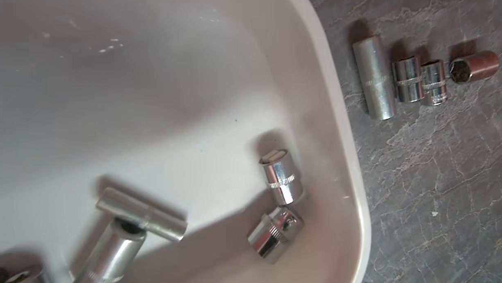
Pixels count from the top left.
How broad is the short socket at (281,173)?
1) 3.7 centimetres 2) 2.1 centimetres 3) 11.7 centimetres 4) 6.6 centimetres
2) 2.1 centimetres

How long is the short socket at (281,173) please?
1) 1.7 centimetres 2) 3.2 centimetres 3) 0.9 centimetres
2) 3.2 centimetres

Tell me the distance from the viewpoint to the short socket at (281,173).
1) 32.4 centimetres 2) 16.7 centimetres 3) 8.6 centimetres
2) 16.7 centimetres

